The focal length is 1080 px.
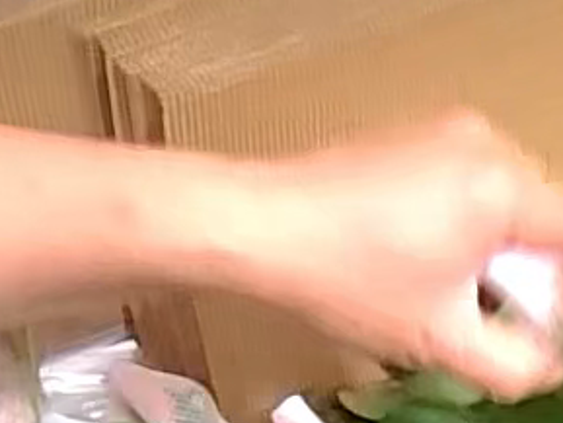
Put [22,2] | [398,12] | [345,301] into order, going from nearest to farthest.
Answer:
[345,301] → [22,2] → [398,12]

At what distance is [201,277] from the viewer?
32.9 cm

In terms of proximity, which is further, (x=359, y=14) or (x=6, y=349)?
(x=6, y=349)

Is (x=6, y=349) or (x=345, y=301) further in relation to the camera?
(x=6, y=349)

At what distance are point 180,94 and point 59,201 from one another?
5.96 inches

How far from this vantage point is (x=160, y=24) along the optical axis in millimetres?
472

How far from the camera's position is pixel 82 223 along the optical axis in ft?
1.074

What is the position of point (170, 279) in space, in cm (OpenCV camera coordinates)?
(-3.4, 2.1, 33.3)

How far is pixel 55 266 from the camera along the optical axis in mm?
336

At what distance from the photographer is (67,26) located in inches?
18.12

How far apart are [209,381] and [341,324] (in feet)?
0.826

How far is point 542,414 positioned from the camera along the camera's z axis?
1.336 ft

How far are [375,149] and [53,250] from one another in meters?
0.105

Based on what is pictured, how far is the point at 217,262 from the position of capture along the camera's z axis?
324mm

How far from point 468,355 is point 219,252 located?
0.263 ft

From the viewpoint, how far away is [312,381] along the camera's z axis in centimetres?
56.5

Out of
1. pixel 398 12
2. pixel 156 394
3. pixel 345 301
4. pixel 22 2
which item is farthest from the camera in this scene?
pixel 156 394

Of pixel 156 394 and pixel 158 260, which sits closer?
pixel 158 260

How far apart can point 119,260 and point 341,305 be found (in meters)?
0.069

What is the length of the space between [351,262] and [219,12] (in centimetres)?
20.0

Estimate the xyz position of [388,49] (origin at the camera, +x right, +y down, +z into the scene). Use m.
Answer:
(0.050, -0.076, 0.518)

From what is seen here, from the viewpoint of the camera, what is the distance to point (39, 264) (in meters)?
0.336

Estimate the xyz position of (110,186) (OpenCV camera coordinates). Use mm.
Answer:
(-52, -8, 328)
